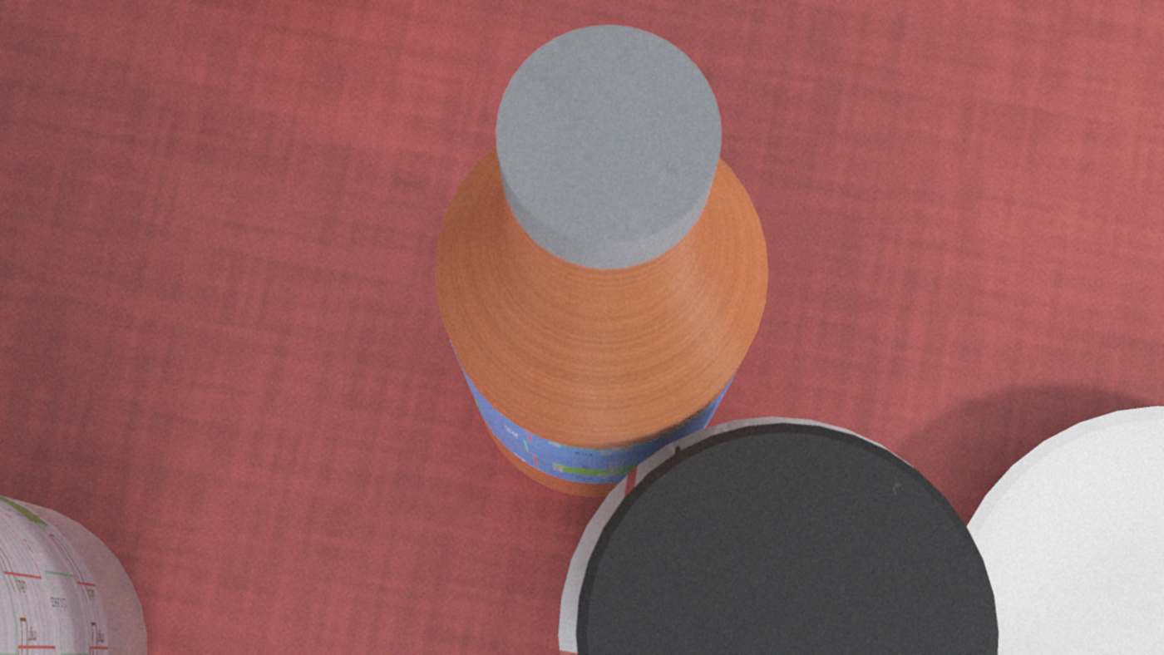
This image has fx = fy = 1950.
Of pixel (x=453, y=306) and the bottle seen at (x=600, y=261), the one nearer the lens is the bottle seen at (x=600, y=261).
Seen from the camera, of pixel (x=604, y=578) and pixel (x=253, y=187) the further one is pixel (x=253, y=187).
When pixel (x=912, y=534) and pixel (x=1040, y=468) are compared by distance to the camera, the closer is pixel (x=912, y=534).
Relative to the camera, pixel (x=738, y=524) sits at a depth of 346 millimeters.
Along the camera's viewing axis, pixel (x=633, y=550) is 345 millimeters out.
